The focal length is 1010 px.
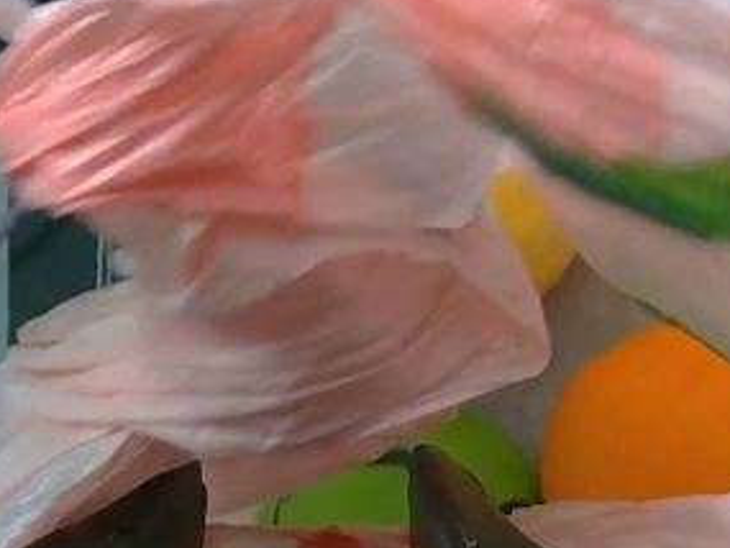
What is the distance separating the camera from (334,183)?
80mm

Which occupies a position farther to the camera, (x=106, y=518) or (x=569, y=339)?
(x=569, y=339)

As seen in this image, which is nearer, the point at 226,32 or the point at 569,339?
the point at 226,32

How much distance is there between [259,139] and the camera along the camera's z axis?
2.99 inches

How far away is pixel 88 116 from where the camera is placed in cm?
6.9

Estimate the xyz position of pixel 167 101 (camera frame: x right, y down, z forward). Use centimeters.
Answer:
(-1.4, -1.2, 7.1)

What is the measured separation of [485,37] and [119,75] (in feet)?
0.086

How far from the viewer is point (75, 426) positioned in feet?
0.326

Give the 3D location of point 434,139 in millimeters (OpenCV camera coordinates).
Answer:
(5, -10, 80)

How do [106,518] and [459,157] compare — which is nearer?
[459,157]

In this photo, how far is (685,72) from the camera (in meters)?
0.081

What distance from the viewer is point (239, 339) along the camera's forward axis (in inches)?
3.40

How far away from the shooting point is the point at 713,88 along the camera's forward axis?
8.2 centimetres

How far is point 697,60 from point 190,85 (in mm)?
40

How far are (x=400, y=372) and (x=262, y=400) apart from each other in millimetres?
13

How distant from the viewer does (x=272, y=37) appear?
0.072 metres

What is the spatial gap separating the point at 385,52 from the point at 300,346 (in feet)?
0.089
